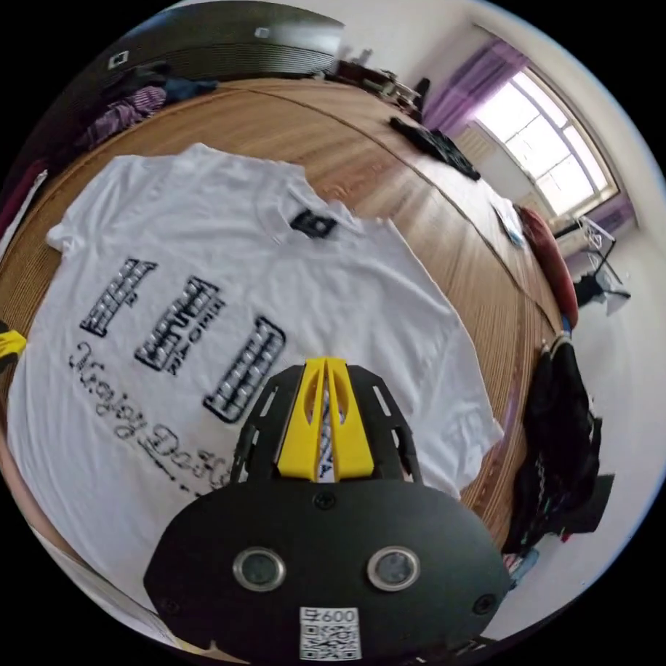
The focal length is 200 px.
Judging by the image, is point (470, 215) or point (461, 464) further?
point (470, 215)

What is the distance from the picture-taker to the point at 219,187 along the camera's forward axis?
0.296 m

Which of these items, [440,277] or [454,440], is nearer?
[454,440]

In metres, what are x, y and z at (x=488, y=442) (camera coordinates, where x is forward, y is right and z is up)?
(0.360, 0.371, -0.256)

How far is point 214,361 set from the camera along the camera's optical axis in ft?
0.766

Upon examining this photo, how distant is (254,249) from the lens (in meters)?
0.288

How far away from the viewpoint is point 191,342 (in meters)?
0.228

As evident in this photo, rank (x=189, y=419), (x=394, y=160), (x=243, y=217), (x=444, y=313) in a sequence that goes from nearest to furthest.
(x=189, y=419)
(x=243, y=217)
(x=444, y=313)
(x=394, y=160)

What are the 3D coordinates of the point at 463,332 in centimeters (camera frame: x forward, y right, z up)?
(38.5, 27.8, 0.2)

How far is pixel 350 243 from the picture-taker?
34.2 cm

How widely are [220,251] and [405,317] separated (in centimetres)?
32.4

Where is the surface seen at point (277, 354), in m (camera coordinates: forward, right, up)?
(0.263, -0.074, -0.028)

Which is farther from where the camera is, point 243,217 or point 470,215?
point 470,215

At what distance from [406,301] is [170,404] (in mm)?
401

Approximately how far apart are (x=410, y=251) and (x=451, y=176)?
85.9cm

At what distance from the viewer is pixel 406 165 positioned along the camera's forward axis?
0.575 m

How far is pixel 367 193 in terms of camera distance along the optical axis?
42.8 centimetres

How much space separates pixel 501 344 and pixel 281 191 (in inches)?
26.34

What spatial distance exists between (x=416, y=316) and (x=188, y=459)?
419mm

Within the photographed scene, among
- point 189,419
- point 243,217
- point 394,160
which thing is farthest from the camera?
point 394,160

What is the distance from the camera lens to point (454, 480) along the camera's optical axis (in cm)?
29.6

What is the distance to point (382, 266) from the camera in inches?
13.86

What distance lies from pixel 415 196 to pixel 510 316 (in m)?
0.494
